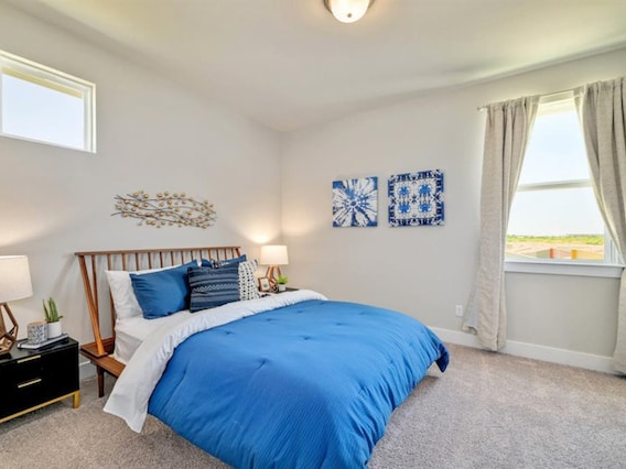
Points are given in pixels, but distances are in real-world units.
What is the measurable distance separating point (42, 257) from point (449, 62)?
381 cm

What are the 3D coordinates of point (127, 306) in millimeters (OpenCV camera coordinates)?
(-1519, 588, 2568)

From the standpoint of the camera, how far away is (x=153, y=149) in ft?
10.4

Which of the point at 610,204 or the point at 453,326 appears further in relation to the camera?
the point at 453,326

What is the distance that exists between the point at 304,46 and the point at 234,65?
737 millimetres

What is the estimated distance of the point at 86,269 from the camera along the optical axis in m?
2.61

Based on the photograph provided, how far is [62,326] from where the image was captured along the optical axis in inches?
98.7

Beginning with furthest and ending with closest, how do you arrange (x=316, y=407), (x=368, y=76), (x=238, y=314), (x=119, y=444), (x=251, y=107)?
(x=251, y=107)
(x=368, y=76)
(x=238, y=314)
(x=119, y=444)
(x=316, y=407)

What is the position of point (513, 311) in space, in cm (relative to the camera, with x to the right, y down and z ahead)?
(198, 76, 322)

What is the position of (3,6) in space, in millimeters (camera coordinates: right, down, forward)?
(-2223, -1643, 2236)

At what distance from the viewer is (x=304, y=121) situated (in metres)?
4.42

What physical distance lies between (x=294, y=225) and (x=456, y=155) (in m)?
2.32

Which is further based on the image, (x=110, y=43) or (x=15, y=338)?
(x=110, y=43)

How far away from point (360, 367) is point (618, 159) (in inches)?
111

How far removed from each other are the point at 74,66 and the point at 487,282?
13.8 ft

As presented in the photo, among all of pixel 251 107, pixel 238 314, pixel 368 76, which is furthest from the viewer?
pixel 251 107

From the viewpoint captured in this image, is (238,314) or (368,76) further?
(368,76)

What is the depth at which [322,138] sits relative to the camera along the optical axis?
4.46 m

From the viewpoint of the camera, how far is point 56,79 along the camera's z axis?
2.58 metres

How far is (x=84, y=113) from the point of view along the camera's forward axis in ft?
9.00

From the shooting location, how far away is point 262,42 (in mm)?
2628

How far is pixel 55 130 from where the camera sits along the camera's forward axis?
2592 mm

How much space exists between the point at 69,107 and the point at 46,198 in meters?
0.85
